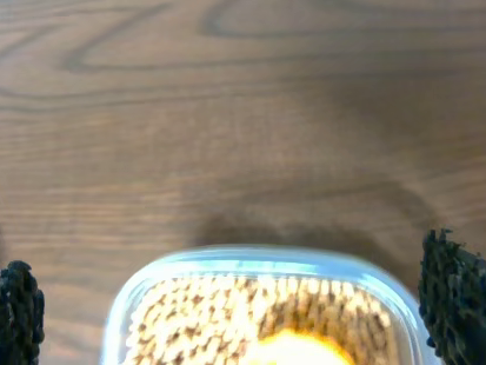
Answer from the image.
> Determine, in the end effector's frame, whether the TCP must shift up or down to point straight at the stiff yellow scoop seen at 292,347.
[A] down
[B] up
[A] down
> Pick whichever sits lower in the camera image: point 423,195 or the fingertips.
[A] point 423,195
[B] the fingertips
[B] the fingertips
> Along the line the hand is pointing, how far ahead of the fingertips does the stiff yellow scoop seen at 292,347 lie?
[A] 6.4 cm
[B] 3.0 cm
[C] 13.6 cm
[A] 6.4 cm
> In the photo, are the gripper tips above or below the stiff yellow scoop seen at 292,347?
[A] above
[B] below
[A] above
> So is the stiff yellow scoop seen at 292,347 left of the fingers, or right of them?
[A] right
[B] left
[A] right
